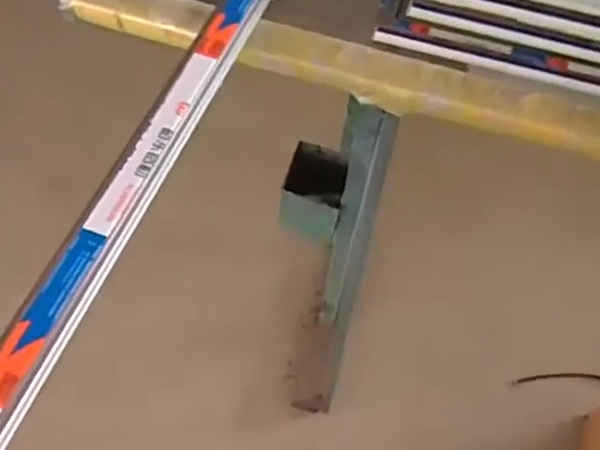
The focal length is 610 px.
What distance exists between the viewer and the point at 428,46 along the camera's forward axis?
186.8 cm

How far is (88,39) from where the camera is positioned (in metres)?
1.861

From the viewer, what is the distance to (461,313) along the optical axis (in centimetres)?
154.5

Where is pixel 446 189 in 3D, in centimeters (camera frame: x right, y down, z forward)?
(35.8, -8.6, 150.0)

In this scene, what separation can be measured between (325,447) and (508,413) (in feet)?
1.468

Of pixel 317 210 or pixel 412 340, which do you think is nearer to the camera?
pixel 317 210

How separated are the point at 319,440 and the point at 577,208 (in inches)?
30.45

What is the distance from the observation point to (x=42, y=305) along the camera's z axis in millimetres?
491

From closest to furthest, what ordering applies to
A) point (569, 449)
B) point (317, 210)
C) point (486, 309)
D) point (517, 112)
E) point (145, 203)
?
point (145, 203)
point (517, 112)
point (317, 210)
point (569, 449)
point (486, 309)

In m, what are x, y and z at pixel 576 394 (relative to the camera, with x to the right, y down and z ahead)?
(0.626, 0.382, 1.385)

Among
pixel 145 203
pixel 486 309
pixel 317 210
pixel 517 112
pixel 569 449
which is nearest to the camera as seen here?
pixel 145 203

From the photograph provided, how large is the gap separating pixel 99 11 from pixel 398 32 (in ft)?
4.189

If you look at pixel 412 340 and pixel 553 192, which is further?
pixel 412 340

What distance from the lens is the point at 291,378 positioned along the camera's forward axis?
138.7 centimetres

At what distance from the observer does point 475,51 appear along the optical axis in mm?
1825

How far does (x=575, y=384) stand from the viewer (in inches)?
54.77

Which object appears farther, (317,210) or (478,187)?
(478,187)

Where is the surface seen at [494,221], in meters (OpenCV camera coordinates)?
(0.469, -0.009, 1.483)

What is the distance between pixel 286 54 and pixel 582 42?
119.4 centimetres

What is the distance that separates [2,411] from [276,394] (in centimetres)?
96.8

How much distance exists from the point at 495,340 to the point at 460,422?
8.45 inches

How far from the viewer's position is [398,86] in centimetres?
74.5

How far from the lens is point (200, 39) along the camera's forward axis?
659 millimetres
